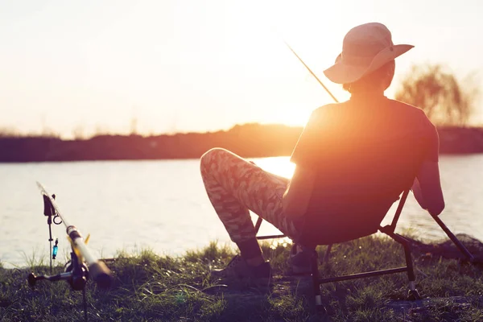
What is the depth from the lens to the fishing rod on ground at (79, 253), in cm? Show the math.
Edge pixels: (37, 182), (86, 321)
True size parallel to the image plane ≈ 40.7 cm
Apparent size = √((86 - 37)² + (321 - 182)²) = 147 px
Focal length ≈ 510 px
Distance = focal length · true size / apparent size = 510 · 40.7 / 147 = 141.2 cm
